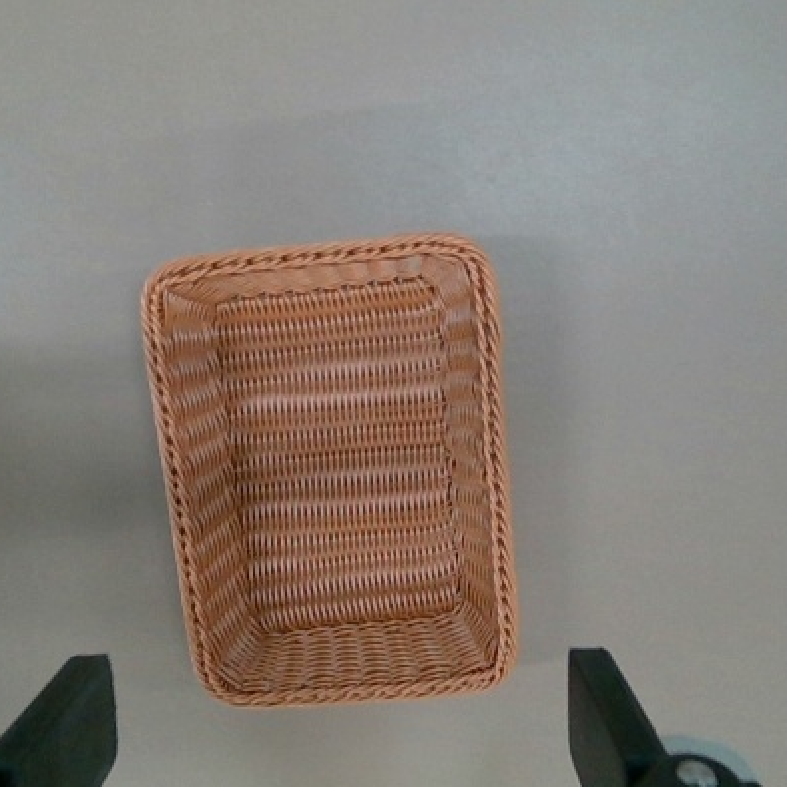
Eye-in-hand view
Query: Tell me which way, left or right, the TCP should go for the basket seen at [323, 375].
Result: Left, that's it.
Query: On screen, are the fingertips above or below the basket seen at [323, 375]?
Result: In the photo, the fingertips are below the basket seen at [323, 375].
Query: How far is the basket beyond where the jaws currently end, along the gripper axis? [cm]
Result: That'd be 43.1 centimeters.
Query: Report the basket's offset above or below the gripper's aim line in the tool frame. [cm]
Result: 1.6 centimeters up in the wrist view.
